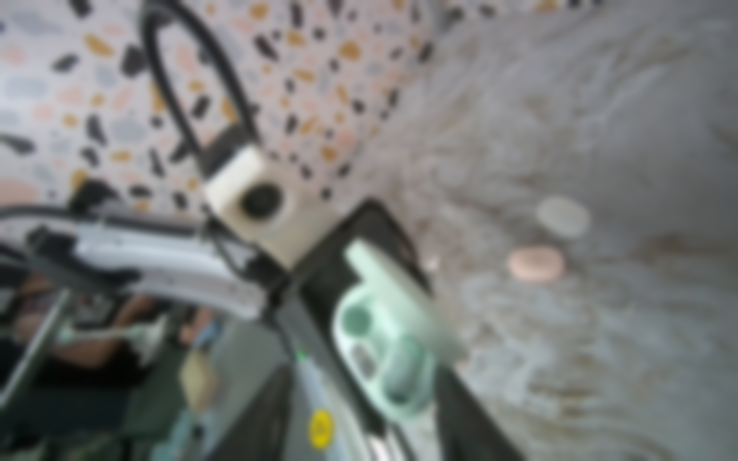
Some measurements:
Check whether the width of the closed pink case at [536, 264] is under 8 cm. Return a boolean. true
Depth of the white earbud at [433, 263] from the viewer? 43.8 cm
